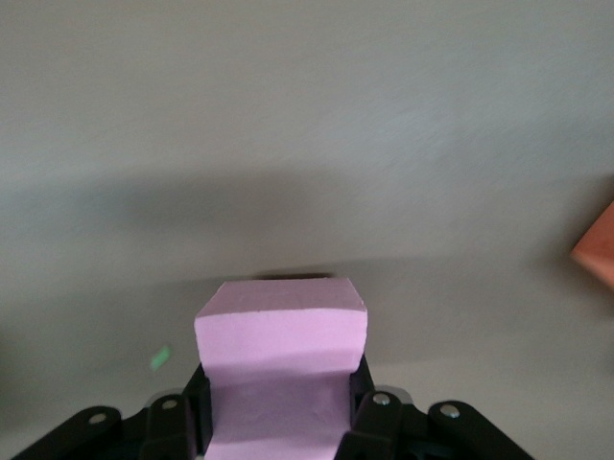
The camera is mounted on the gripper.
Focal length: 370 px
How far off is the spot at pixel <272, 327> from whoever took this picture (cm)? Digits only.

12.2

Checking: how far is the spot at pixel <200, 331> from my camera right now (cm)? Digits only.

12.2

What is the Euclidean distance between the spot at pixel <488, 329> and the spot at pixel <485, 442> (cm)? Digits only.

13.6

